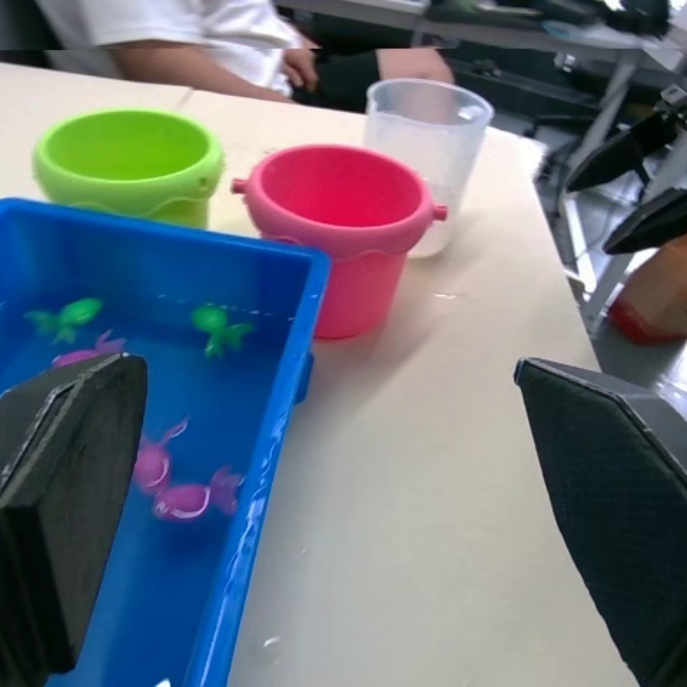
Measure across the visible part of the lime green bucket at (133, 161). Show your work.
Real span ≈ 11.4 cm
Edge pixels: (37, 145), (219, 176)
Span in the image = √((219 - 37)² + (176 - 145)²) = 185 px
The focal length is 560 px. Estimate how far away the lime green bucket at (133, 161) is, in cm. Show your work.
Depth = focal length · real span / span in the image = 560 · 11.4 / 185 = 34.5 cm
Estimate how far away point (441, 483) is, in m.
0.31
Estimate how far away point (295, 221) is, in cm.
32.3
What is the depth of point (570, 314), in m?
0.44
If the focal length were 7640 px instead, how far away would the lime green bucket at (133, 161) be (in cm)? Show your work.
Depth = focal length · real span / span in the image = 7640 · 11.4 / 185 = 470.8 cm
